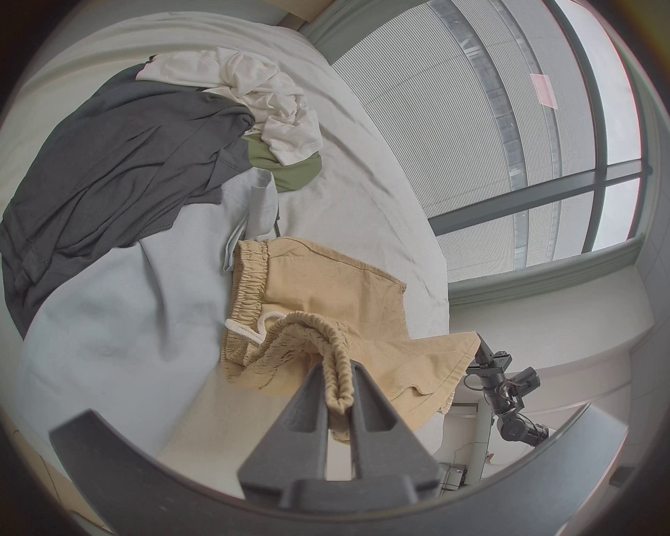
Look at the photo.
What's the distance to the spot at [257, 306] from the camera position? 0.172 m.
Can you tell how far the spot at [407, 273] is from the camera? 0.588 m.
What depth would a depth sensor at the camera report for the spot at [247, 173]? 0.194 m.
